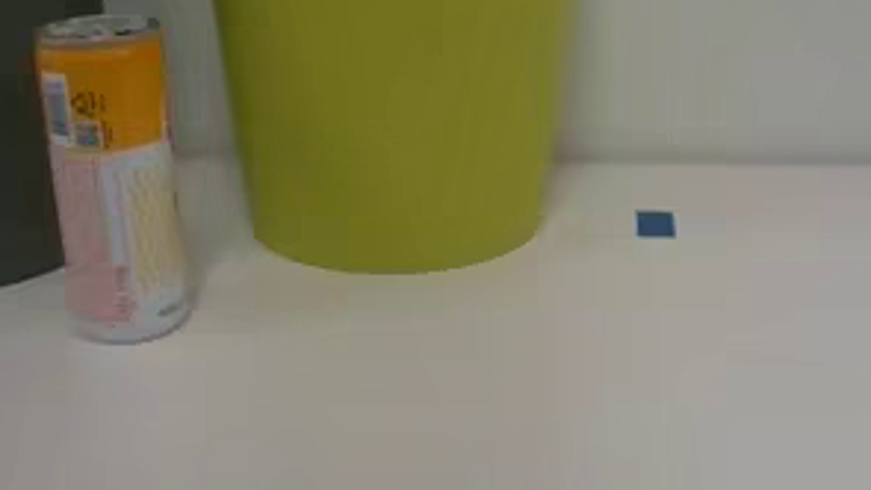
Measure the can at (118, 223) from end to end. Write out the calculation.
Real size ≈ 13.9 cm
Endpoints: (95, 15), (131, 341)
Apparent size = √((131 - 95)² + (341 - 15)²) = 328 px
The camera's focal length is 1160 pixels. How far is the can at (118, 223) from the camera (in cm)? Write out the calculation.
Depth = focal length × real size / apparent size = 1160 × 13.9 / 328 = 49.2 cm
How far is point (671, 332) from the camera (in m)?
0.49
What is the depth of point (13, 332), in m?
0.53
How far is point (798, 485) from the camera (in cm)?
38.5
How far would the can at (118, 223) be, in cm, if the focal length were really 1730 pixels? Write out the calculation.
Depth = focal length × real size / apparent size = 1730 × 13.9 / 328 = 73.3 cm
